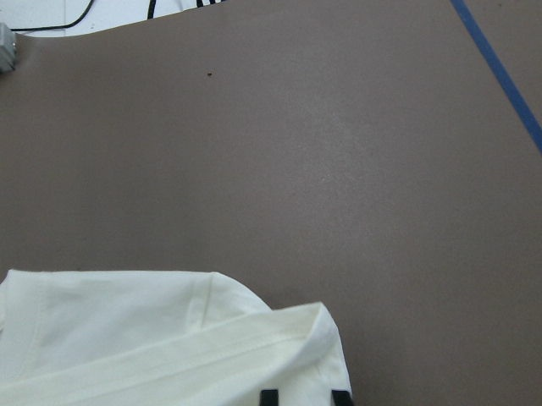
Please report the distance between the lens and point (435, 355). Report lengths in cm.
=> roughly 22.3 cm
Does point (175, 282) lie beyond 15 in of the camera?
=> no
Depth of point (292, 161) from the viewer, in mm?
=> roughly 283 mm
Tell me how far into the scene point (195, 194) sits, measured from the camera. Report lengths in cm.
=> roughly 27.8 cm
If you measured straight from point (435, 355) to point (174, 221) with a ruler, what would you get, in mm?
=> roughly 183 mm
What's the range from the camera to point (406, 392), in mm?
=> roughly 216 mm
